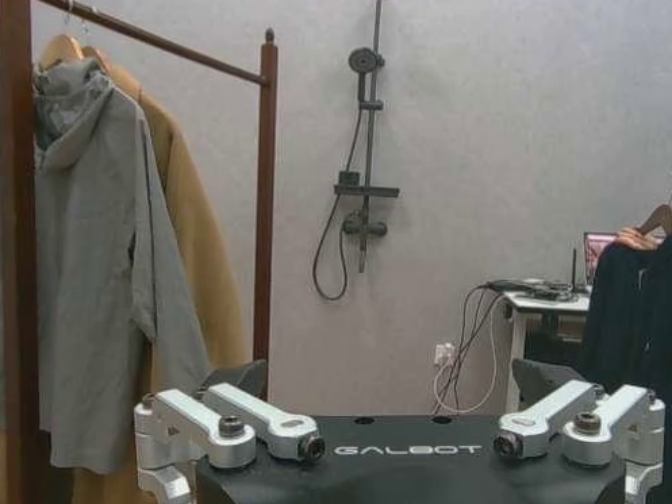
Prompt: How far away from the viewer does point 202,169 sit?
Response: About 238.6 centimetres from the camera.

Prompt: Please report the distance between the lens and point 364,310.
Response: Close to 242.0 centimetres.

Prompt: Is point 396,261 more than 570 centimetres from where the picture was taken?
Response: no

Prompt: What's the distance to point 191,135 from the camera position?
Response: It's roughly 237.6 centimetres from the lens.

